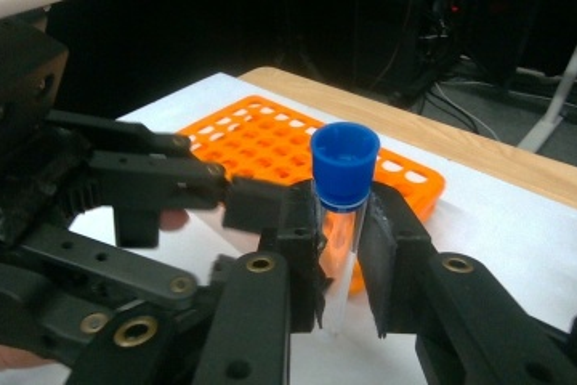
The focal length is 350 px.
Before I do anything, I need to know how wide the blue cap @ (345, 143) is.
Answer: Something like 1.2 centimetres.
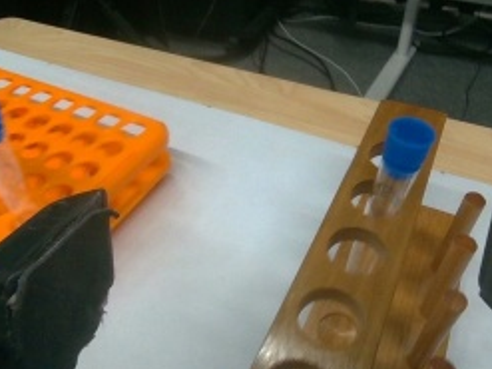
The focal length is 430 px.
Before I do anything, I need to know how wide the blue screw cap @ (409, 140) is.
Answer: Something like 1.5 centimetres.
